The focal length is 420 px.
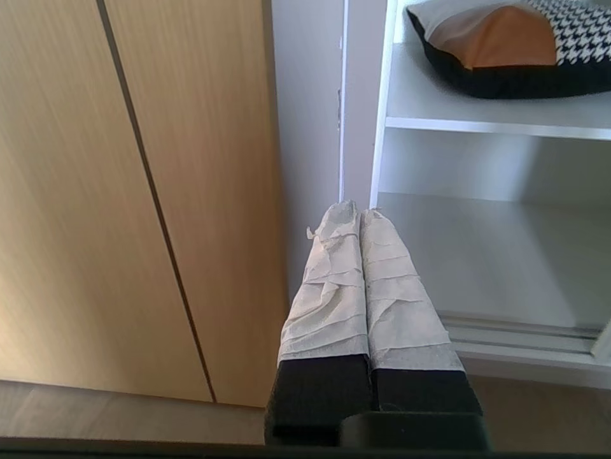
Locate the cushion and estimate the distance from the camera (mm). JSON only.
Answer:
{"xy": [531, 38], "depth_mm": 694}

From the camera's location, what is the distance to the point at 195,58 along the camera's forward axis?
0.412m

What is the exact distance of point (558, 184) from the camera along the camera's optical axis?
1.254 m

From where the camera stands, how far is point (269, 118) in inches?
17.54

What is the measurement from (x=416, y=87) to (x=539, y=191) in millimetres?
711

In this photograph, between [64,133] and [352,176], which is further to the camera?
[352,176]

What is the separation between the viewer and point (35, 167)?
1.696 feet

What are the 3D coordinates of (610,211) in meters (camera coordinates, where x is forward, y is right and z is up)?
(1.257, 0.946, 0.054)

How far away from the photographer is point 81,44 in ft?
1.352

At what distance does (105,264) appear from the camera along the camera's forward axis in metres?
0.617

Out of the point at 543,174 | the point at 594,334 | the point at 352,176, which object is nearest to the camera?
the point at 352,176

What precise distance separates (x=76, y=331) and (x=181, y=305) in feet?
0.764

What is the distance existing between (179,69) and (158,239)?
24.1 centimetres

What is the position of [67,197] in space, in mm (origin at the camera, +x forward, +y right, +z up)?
(542, -308, 41)

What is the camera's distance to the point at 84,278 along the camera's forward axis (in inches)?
25.33

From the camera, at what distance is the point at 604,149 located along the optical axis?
112.7 cm

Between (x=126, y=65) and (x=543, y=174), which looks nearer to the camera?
(x=126, y=65)

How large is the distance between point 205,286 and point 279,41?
35.9 cm
